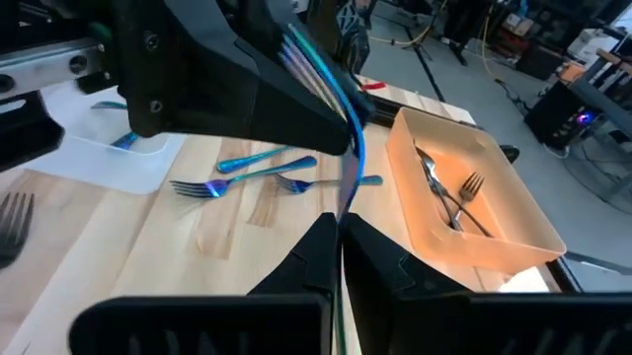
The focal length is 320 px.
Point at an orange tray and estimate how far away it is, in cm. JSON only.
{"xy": [429, 128], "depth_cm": 57.0}
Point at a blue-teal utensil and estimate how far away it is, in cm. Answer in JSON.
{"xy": [200, 190], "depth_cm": 36.3}
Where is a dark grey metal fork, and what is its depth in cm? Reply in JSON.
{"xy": [16, 207], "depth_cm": 28.5}
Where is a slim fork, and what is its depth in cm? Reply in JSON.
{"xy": [297, 186], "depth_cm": 41.9}
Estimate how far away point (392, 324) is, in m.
0.06
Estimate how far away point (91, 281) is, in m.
0.26
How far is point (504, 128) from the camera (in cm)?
322.8
